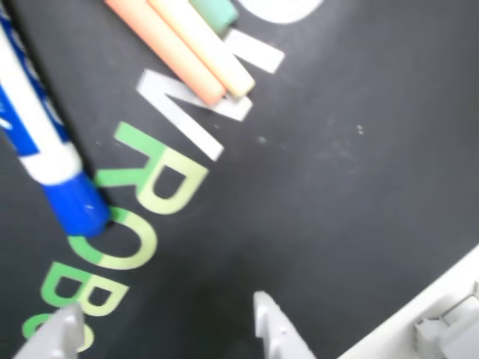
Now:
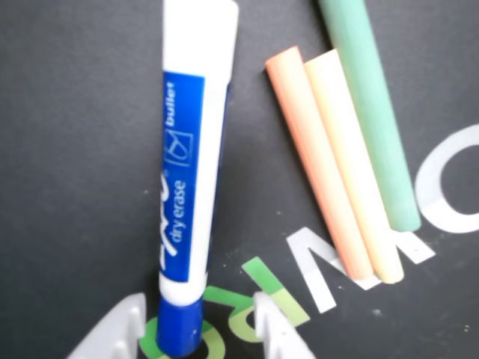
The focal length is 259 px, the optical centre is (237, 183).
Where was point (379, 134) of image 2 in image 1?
out of view
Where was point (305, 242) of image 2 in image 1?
[159, 88]
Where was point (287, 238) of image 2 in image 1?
[139, 90]
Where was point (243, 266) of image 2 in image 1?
[116, 137]
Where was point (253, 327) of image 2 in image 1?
[165, 198]
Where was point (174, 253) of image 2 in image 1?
[7, 125]
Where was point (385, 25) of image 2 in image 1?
out of view
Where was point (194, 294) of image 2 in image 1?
[60, 166]
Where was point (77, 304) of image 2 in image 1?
out of view
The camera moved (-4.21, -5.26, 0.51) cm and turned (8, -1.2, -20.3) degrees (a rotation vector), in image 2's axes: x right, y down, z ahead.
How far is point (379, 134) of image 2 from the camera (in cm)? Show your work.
In image 1: out of view, so can't triangulate
Depth by eye ≈ 7.6 cm
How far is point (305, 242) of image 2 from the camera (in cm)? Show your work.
In image 1: (159, 88)
Lens distortion: small
With the camera's turn undone = (159, 88) rotated by (-8, 1.2, 20.3) degrees = (198, 108)
Disparity in y = 108 - 242 = -134 px
Pixels from centre = 108 - 183 = -75 px
Depth = (focal length * move down - pixels from centre * move ahead) / disparity = (259 * (-5.26) - (-75) * 0.51) / (-134) = (-1362.34 - (-38.25)) / (-134) = -1324.09 / (-134) = 9.9 cm
